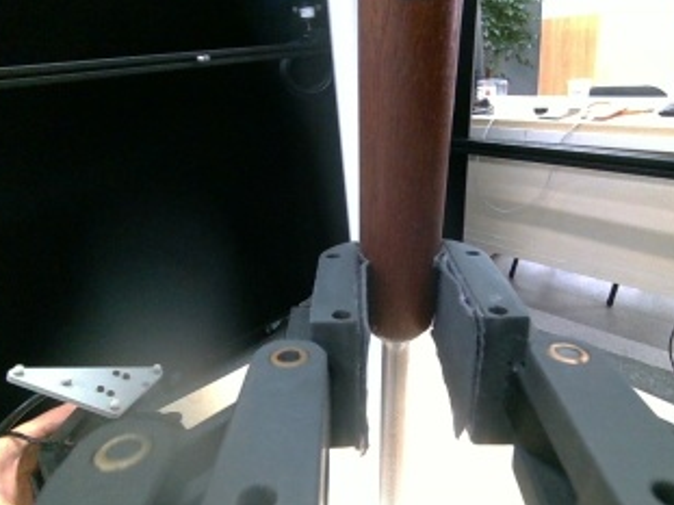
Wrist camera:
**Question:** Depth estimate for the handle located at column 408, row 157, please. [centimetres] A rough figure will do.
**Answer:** 8 centimetres

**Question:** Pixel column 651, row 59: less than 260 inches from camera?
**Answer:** yep

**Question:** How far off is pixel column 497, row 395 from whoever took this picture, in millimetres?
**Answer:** 78 millimetres

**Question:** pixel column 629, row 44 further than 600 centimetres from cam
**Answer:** nope

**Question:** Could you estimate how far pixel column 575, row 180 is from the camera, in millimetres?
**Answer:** 1474 millimetres

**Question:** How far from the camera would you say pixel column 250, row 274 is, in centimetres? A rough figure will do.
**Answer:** 168 centimetres

